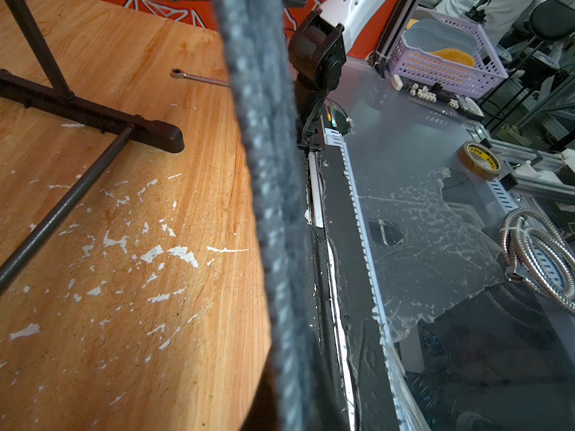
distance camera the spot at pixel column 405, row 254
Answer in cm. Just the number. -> 36.5
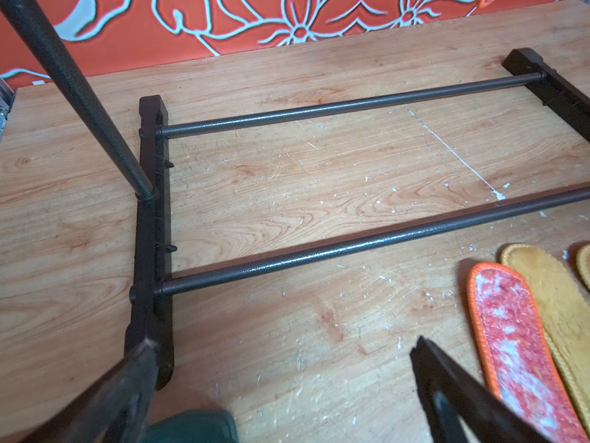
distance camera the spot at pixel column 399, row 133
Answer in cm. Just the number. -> 34.5
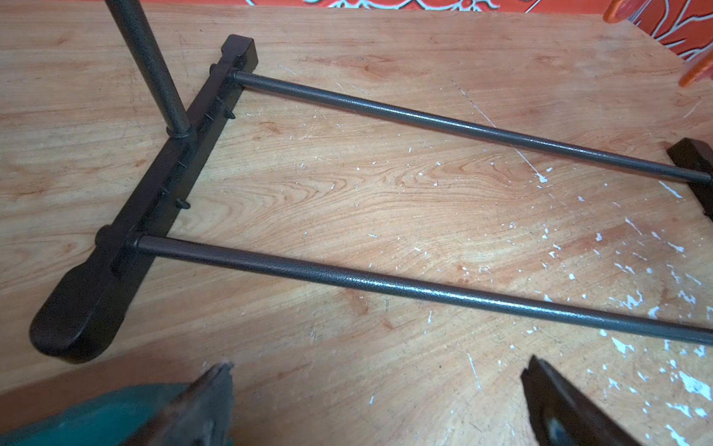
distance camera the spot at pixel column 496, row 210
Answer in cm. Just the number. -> 27.3
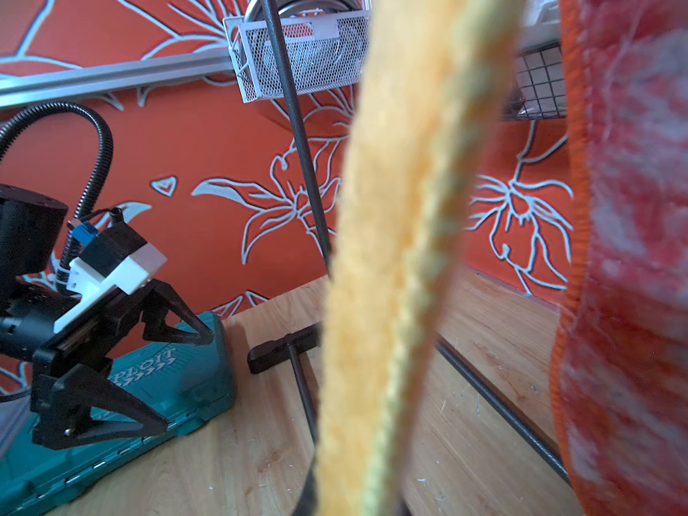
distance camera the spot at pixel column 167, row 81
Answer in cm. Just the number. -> 48.2
